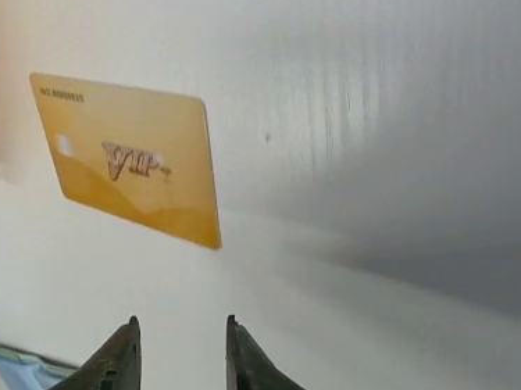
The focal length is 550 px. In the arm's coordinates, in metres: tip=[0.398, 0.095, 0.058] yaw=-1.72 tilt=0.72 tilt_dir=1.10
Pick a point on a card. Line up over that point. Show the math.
Card: pixel (128, 147)
Spot straight below the gripper: (270, 260)
Offset right in the image ≈ -0.060 m
Offset up in the image ≈ 0.022 m
Image right, in the arm's axes = (cos(yaw), sin(yaw)) = (cos(-1.72), sin(-1.72)) = (-0.149, -0.989)
Image up, in the arm's axes = (-sin(yaw), cos(yaw)) = (0.989, -0.149)
Move = offset right × image right + offset up × image up = -0.060 × (-0.149, -0.989) + 0.022 × (0.989, -0.149) = (0.031, 0.056) m
New position = tip + move = (0.398, 0.095) + (0.031, 0.056) = (0.429, 0.151) m
Length of the move = √(0.031² + 0.056²) = 0.064 m
Lined up to begin with (within 0.02 m)? 0.064 ≥ 0.02, so no
